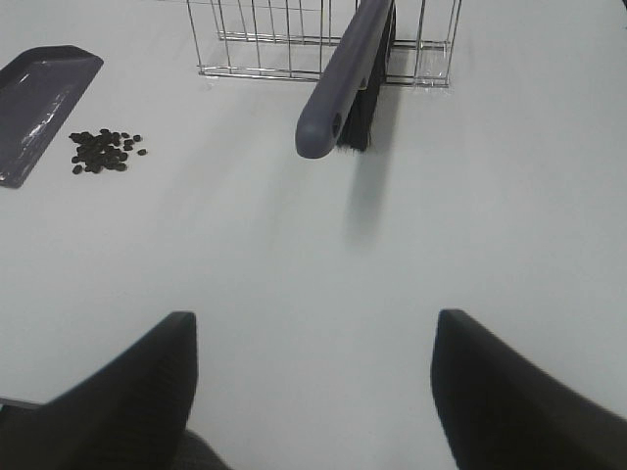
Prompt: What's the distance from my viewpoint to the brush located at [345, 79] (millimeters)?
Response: 364 millimeters

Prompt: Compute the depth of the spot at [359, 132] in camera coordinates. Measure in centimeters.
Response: 49.3 centimeters

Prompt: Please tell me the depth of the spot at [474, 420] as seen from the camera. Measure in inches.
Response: 3.8 inches

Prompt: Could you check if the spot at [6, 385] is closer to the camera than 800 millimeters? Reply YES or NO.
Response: YES

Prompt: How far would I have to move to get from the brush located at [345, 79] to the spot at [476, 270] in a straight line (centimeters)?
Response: 18.7 centimeters

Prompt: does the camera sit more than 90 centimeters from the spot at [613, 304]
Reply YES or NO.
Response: NO

